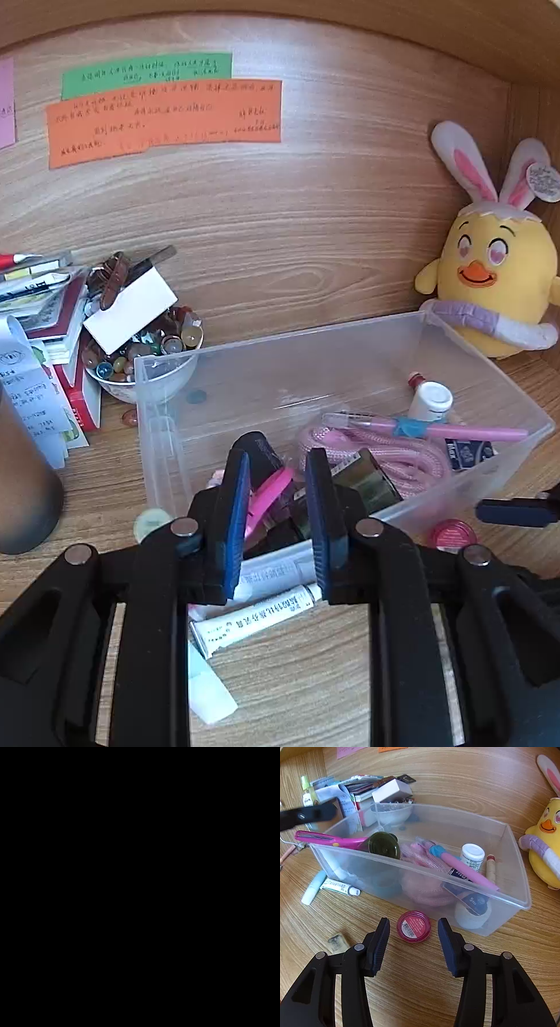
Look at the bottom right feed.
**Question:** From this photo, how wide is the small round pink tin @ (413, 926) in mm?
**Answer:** Measured across, the small round pink tin @ (413, 926) comes to 35 mm.

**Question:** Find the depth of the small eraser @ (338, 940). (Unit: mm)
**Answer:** Relative to the camera, the small eraser @ (338, 940) sits at a depth of 125 mm.

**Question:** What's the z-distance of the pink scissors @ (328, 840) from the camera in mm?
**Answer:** The pink scissors @ (328, 840) appears at a camera distance of 143 mm.

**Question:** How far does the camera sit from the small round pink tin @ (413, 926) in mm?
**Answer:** The small round pink tin @ (413, 926) appears at a camera distance of 133 mm.

